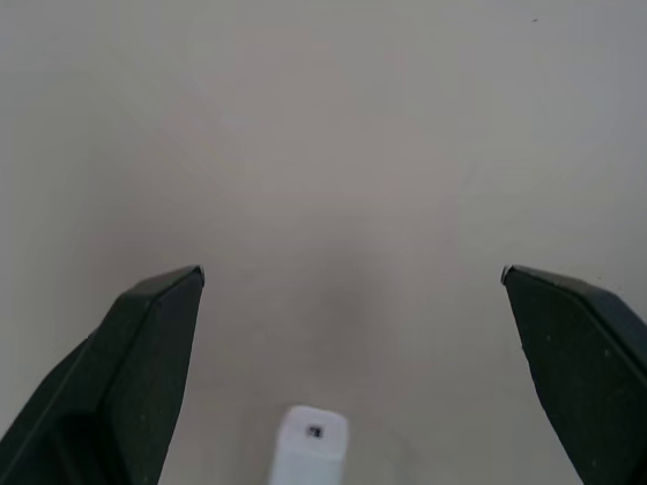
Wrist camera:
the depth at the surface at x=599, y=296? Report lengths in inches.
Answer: 3.0
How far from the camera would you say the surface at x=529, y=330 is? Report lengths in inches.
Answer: 3.6
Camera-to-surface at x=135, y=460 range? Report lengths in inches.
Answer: 2.5
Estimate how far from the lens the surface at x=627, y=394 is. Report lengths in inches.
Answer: 2.5
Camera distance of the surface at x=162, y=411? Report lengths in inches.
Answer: 2.9
